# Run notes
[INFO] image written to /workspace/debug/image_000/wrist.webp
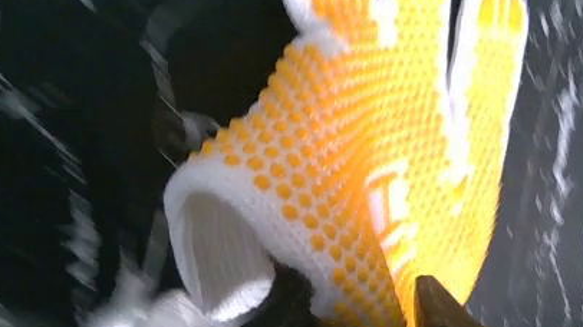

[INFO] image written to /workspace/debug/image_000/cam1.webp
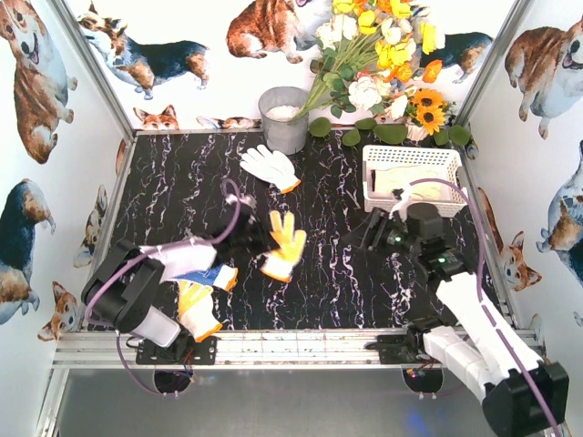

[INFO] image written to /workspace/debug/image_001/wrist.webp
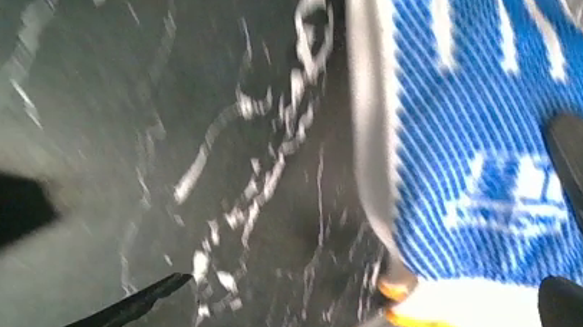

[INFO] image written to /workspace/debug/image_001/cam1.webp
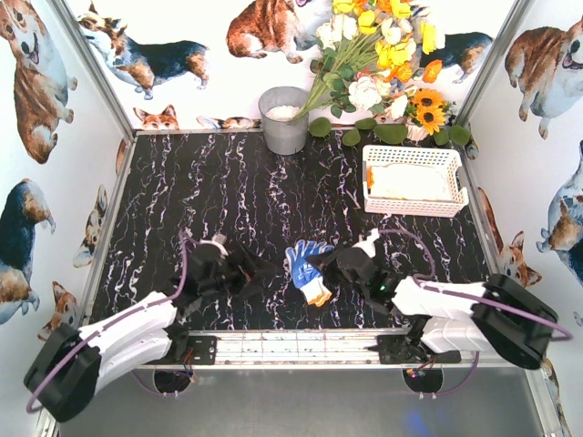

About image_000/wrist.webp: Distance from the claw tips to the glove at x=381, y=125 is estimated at 0.043 m.
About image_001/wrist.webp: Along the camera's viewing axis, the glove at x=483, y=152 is 0.214 m out.
